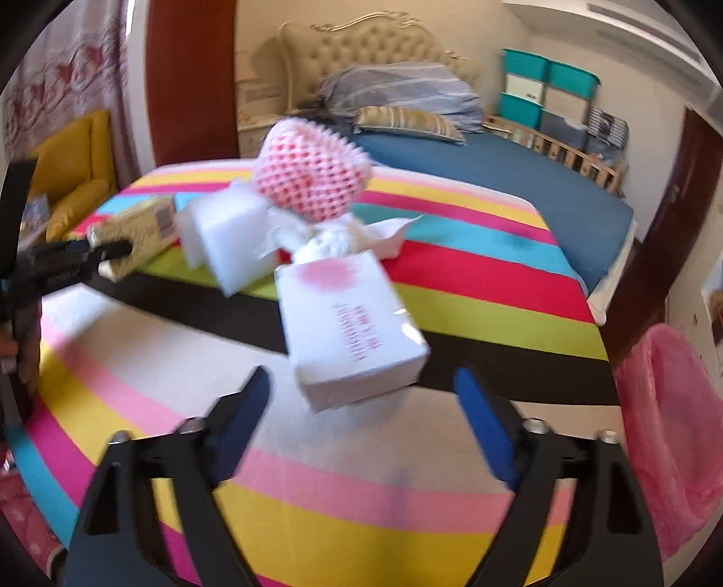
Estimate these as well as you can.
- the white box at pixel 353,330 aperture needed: 6.3 centimetres
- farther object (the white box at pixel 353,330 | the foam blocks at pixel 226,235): the foam blocks
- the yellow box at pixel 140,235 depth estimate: 19.7 centimetres
